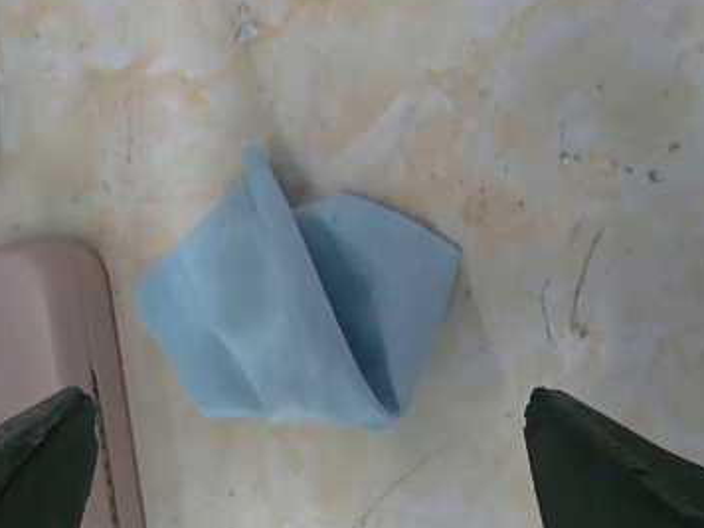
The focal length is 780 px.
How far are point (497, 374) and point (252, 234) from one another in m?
0.08

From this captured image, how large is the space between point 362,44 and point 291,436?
0.383 ft

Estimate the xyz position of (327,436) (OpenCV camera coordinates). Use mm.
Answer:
(-7, 51, 230)

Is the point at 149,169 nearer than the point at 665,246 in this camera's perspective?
No

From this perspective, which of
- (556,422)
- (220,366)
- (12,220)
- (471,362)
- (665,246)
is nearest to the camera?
(556,422)

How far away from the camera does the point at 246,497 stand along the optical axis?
0.25 metres

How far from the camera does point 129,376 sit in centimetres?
26.5

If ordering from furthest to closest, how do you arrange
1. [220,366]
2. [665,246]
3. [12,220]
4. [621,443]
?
1. [12,220]
2. [220,366]
3. [665,246]
4. [621,443]

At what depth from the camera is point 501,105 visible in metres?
0.20

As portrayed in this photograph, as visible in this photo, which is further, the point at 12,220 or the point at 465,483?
the point at 12,220

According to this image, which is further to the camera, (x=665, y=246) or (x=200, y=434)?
(x=200, y=434)

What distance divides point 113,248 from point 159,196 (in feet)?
0.09

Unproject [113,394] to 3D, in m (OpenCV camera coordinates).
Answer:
(-0.082, 0.045, 0.262)

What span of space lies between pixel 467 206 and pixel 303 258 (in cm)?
4.5

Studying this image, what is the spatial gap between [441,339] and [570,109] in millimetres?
67

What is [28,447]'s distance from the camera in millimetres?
112

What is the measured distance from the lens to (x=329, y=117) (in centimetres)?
22.1

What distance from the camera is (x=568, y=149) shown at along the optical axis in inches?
7.54

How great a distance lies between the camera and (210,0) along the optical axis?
0.775 feet

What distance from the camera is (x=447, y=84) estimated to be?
0.670 feet

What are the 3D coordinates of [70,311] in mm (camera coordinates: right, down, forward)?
(-91, 15, 249)

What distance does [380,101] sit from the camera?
0.700 feet

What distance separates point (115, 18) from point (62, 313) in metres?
0.10
